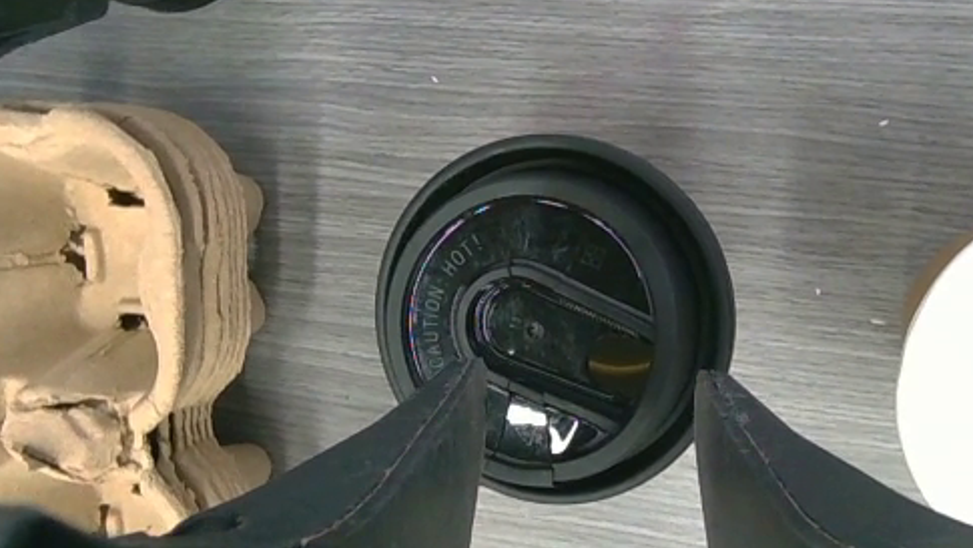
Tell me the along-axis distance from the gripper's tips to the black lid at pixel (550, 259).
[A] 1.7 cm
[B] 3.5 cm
B
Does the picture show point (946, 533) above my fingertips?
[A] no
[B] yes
A
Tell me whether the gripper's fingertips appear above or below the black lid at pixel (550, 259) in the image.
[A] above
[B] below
B
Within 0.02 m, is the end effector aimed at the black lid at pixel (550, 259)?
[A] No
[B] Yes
B
